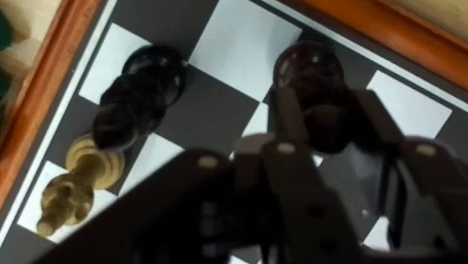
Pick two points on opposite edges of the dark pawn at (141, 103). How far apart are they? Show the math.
Physical size ≈ 2.4 cm
Opposite edges: (113, 82), (162, 118)
Size in the image = √((162 − 113)² + (118 − 82)²) = 61 px
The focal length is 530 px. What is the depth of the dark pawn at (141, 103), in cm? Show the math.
Distance = focal length × physical size / size in the image = 530 × 2.4 / 61 = 20.9 cm
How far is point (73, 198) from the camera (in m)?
0.213
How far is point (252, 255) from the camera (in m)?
0.270
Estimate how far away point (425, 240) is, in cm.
10.7
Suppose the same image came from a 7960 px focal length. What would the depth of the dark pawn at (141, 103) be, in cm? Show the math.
Distance = focal length × physical size / size in the image = 7960 × 2.4 / 61 = 313.2 cm
